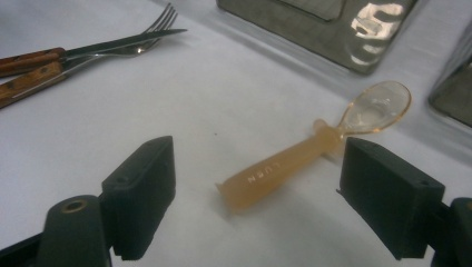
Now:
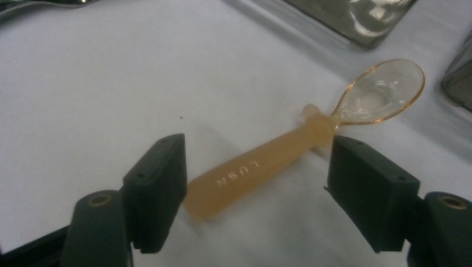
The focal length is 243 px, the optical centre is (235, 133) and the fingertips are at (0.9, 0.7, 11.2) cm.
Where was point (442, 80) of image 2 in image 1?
[429, 96]
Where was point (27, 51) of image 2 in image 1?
[97, 90]
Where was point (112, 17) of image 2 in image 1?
[161, 62]
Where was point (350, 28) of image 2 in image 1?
[347, 60]
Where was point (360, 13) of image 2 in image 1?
[355, 49]
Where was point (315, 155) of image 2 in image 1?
[325, 159]
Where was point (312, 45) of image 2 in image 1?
[318, 74]
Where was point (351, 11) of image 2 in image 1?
[346, 47]
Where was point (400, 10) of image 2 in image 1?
[384, 44]
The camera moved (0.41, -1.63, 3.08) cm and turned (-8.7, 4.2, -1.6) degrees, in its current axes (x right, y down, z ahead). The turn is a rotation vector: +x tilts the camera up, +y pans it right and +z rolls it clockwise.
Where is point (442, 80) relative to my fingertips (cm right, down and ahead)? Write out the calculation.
Same point in image 1: (429, 96)
Lens distortion: small
With the camera's turn undone = (429, 96) rotated by (8.7, -4.2, 1.6) degrees = (408, 65)
Shift in x = 408 − 442 = -34 px
Pixels from centre = 408 − 235 = 173 px
Depth = (focal length × move right − pixels from centre × move ahead) / shift = (243 × 0.41 − 173 × 3.08) / (-34) = (99.63 − 532.84) / (-34) = -433.21 / (-34) = 12.7 cm
Right of the camera = (x − centre x) × depth / focal length = (442 − 235) × 12.7 / 243 = 10.8 cm
Down from the camera = (y − centre y) × depth / focal length = (80 − 133) × 12.7 / 243 = -2.8 cm
Offset = (right, down, depth) − fingertips = (10.8, -2.8, 12.7) − (0.9, 0.7, 11.2) = (9.9, -3.5, 1.5) cm
If I closed now, would that point be between the fingertips? no
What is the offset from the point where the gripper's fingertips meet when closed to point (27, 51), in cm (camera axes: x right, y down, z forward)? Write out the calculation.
Same point in image 1: (97, 90)
Lens distortion: small
With the camera's turn undone = (97, 90) rotated by (8.7, -4.2, 1.6) degrees = (68, 43)
Shift in x = 68 − 27 = 41 px
Pixels from centre = 68 − 235 = -167 px
Depth = (focal length × move right − pixels from centre × move ahead) / shift = (243 × 0.41 − (-167) × 3.08) / 41 = (99.63 − (-514.36)) / 41 = 613.99 / 41 = 15.0 cm
Right of the camera ≈ -13.0 cm
Down from the camera ≈ -5.1 cm
Offset = (right, down, depth) − fingertips = (-13.0, -5.1, 15.0) − (0.9, 0.7, 11.2) = (-13.9, -5.8, 3.8) cm
If I closed now, would that point be between the fingertips? no
